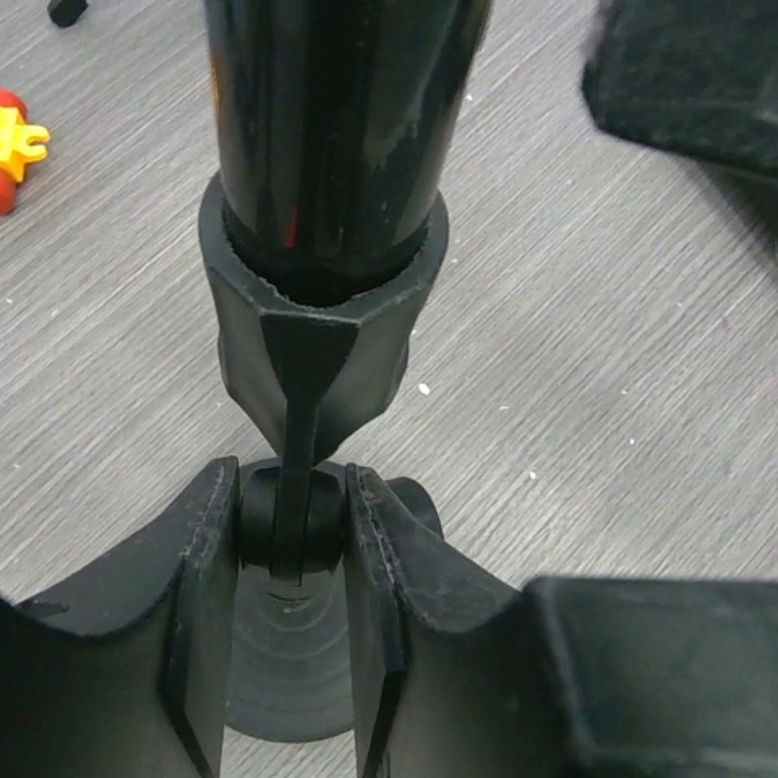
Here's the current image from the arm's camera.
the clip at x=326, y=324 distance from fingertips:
5.4 cm
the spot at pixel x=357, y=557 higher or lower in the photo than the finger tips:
lower
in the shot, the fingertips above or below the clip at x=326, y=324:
below
